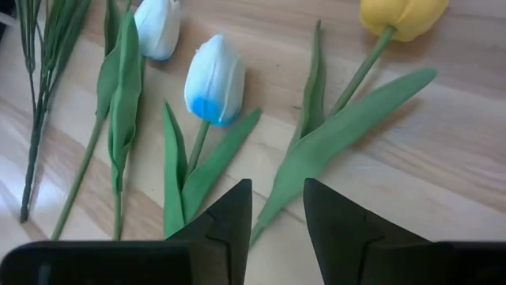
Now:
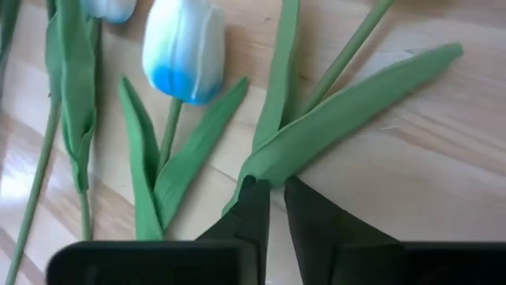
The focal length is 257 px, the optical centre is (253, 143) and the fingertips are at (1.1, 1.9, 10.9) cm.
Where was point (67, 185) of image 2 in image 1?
[103, 189]
